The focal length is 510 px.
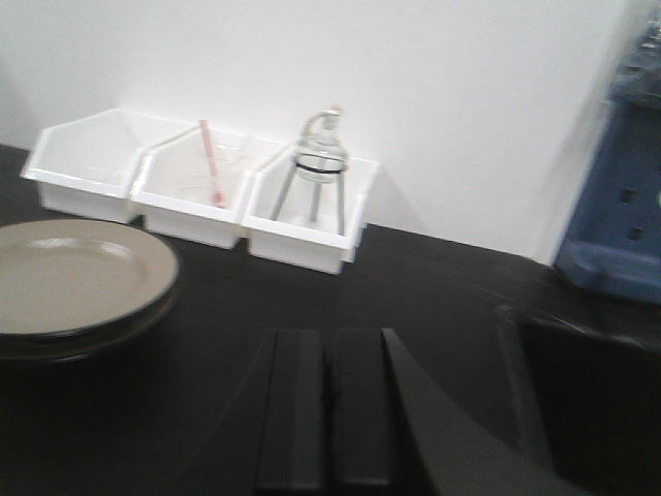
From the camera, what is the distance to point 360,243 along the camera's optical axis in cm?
82.4

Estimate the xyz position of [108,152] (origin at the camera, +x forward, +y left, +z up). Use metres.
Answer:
(0.870, 0.375, 0.133)

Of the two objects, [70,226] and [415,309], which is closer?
[70,226]

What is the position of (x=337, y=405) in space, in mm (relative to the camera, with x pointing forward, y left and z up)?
(96, -1, -33)

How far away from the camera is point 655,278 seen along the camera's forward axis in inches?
29.61

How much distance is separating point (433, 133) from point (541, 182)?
7.50 inches

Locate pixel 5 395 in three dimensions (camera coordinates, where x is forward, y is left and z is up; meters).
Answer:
(0.437, 0.276, -0.140)

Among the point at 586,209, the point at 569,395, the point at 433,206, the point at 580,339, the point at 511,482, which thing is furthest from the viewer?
the point at 433,206

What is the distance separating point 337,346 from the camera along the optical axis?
0.373 ft

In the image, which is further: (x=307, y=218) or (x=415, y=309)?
(x=307, y=218)

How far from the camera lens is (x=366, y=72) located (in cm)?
81.3

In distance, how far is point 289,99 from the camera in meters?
0.853

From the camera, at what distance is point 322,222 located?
0.860 metres

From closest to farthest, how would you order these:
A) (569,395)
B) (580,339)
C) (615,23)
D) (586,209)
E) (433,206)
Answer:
(569,395) < (580,339) < (615,23) < (586,209) < (433,206)

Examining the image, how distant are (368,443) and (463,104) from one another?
0.781 meters

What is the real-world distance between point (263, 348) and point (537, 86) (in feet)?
2.554

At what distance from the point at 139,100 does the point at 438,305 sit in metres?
0.624

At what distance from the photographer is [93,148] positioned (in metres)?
0.835

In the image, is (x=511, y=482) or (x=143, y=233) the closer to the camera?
(x=511, y=482)

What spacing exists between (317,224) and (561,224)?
0.395 metres

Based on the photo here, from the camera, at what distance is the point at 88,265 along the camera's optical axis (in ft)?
1.792

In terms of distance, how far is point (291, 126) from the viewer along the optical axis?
0.871m

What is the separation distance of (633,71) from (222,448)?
2.452 ft
